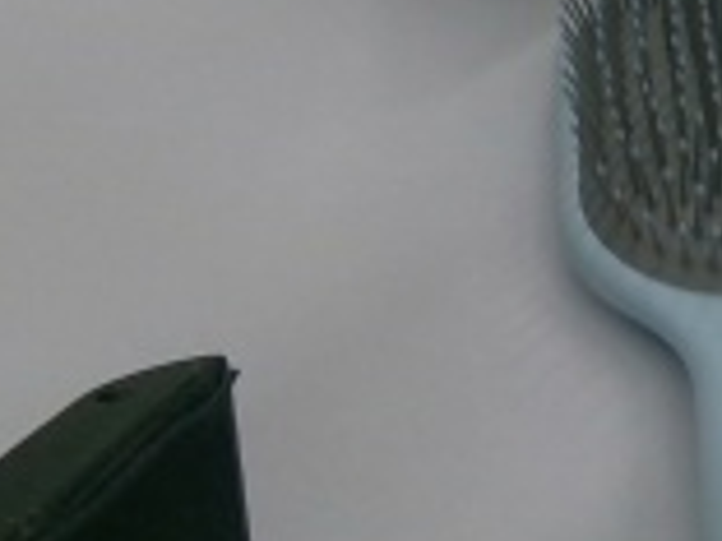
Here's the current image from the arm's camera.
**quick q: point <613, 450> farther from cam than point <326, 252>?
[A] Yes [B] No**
B

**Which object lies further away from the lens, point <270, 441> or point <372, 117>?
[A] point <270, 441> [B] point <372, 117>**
B

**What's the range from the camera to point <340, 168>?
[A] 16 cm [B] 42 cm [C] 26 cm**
C

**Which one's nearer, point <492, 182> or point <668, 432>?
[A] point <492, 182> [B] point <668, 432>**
B

